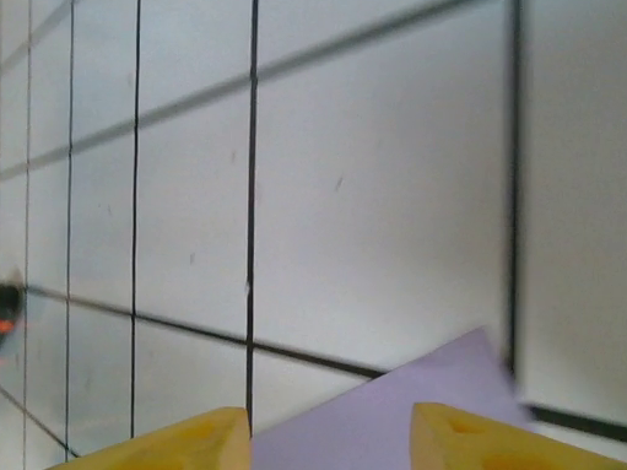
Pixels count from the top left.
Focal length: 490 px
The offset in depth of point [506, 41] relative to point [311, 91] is -4.7 centimeters.
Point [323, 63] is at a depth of 15.9 centimeters.
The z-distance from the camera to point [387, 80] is 14.0 centimeters.
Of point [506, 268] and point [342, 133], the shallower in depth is point [506, 268].
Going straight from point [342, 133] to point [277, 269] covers 5.3 centimeters.
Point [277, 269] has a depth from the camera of 17.2 centimeters.
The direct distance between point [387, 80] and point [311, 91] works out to 3.2 centimeters.
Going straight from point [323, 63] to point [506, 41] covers 6.2 centimeters.
